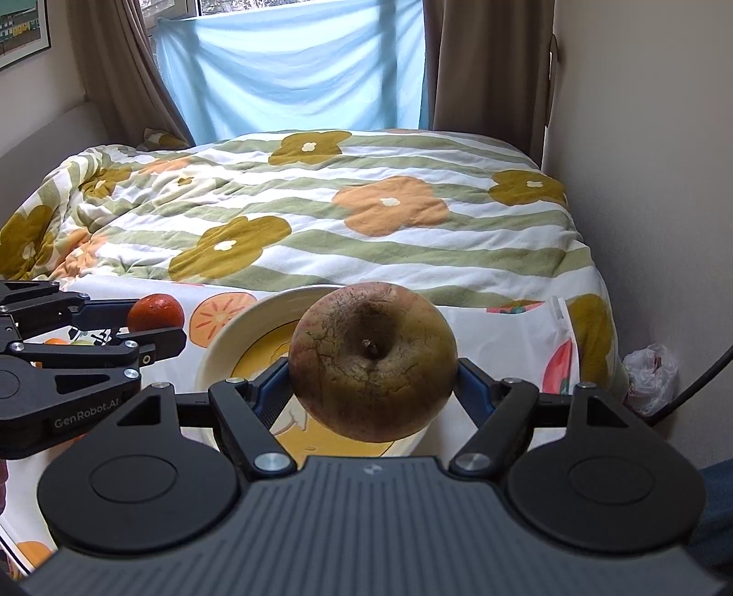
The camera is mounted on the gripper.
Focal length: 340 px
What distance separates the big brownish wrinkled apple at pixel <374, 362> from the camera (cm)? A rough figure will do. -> The camera is 11cm from the big brownish wrinkled apple at pixel <374, 362>.
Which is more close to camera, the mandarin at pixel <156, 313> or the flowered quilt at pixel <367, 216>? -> The mandarin is nearer.
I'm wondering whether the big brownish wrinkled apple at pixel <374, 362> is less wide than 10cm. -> yes
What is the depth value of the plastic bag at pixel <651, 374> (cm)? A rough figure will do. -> The camera is 51cm from the plastic bag at pixel <651, 374>.
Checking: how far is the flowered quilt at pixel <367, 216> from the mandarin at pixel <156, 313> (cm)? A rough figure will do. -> Roughly 65cm in a straight line.
